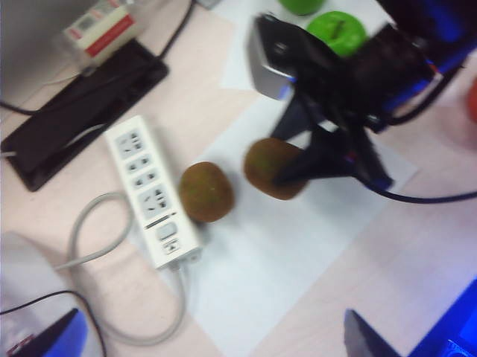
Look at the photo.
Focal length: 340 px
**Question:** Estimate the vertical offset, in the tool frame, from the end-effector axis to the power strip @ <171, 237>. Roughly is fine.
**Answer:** Move the gripper 16 centimetres down.

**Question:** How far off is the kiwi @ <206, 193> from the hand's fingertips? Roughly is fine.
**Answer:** It's 28 centimetres.

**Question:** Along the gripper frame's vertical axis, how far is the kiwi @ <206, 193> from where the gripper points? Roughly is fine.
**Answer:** Shift 11 centimetres down.

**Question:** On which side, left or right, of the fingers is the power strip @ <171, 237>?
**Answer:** I'd say left.

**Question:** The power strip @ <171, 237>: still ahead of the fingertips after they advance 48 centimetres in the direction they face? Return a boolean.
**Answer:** false

